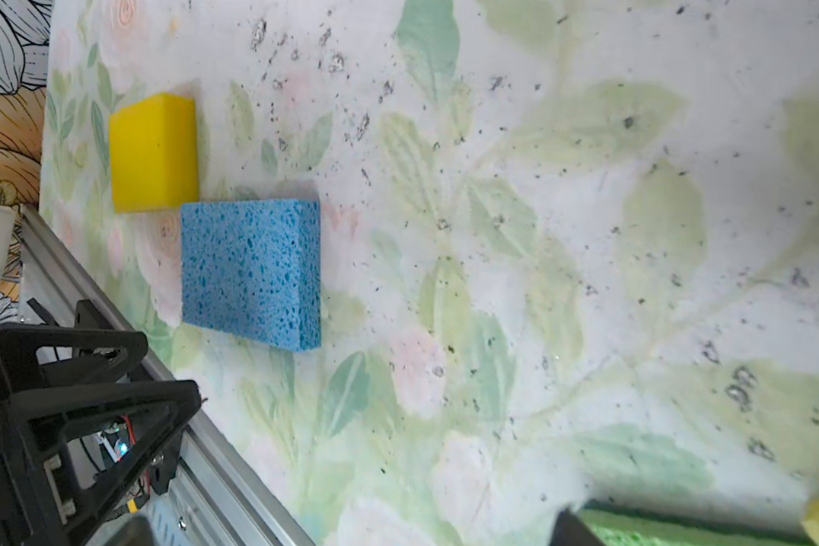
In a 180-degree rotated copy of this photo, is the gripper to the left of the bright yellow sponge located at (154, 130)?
Yes.
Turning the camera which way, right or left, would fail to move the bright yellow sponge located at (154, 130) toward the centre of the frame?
Right.
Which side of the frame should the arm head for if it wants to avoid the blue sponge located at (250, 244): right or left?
Right.
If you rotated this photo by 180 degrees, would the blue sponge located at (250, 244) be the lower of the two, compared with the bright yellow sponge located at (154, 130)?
No.
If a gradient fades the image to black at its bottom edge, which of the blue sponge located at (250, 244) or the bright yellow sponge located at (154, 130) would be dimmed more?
The blue sponge.
